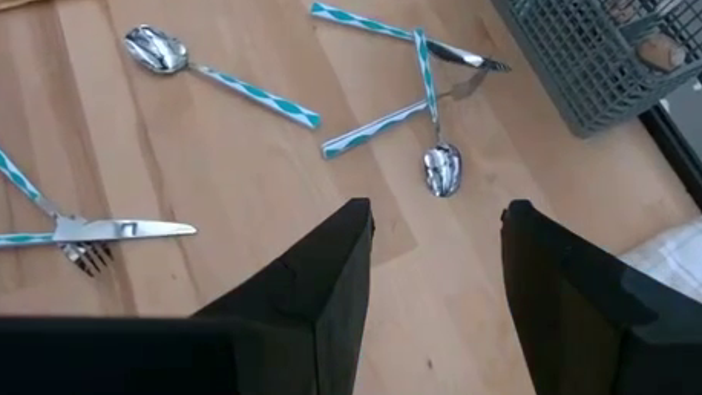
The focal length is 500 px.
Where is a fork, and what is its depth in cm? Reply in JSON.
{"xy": [86, 253], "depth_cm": 40.4}
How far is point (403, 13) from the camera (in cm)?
56.5
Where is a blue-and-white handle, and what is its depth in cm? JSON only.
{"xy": [284, 106], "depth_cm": 48.0}
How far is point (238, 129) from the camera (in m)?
0.474
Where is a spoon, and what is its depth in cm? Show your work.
Position in the image: (158, 49)
Endpoints: (125, 35), (310, 128)
Span in pixels = √((310 − 125)² + (128 − 35)²) = 207 px
Actual span ≈ 20.0 cm
Depth = focal length × actual span ÷ span in pixels = 500 × 20.0 ÷ 207 = 48.3 cm
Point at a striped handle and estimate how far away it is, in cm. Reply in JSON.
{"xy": [348, 141], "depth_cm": 47.4}
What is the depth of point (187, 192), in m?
0.440
